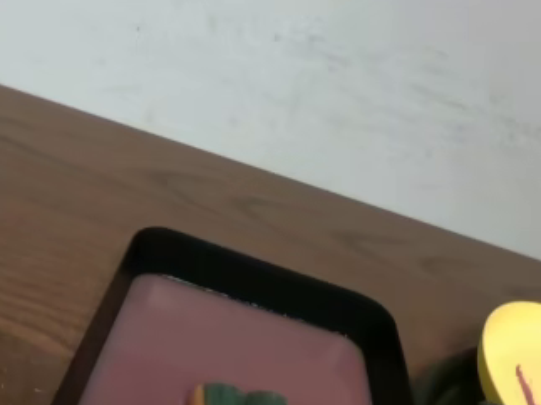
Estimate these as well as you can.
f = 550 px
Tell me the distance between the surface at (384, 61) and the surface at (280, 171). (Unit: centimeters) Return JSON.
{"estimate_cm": 16.0}
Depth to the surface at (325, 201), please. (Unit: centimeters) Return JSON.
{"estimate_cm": 61.4}
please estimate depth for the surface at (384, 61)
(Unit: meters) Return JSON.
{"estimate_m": 0.579}
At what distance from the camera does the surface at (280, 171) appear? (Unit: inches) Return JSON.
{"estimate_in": 24.8}
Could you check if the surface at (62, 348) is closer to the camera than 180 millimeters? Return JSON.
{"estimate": false}
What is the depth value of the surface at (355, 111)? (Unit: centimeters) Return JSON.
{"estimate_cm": 60.1}
